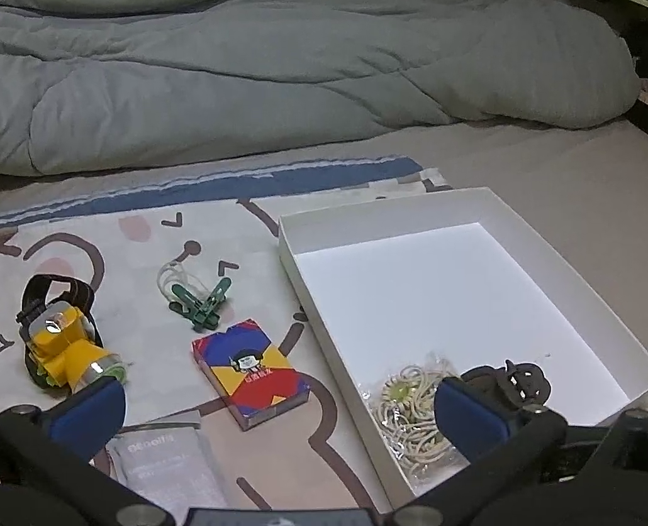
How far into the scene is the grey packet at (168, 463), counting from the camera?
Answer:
27.9 cm
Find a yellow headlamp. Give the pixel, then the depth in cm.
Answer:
(64, 337), 31.3 cm
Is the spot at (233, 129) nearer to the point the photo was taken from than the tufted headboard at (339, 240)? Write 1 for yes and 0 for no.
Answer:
I can't tell, because I don't see any tufted headboard.
